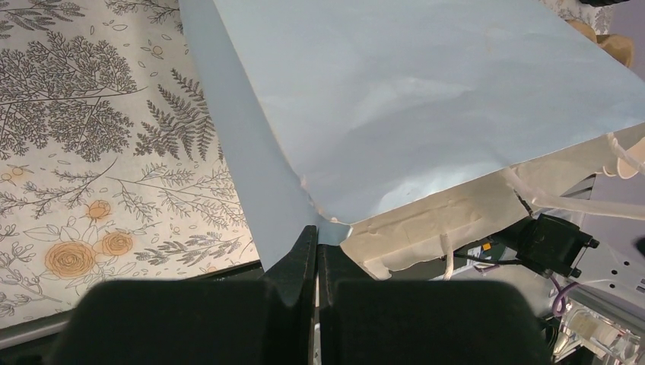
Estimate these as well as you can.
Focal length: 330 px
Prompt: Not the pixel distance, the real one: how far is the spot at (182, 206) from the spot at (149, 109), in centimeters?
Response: 10.4 cm

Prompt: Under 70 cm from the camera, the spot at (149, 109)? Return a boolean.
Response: True

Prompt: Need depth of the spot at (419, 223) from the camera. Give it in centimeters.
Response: Its depth is about 24.9 cm.

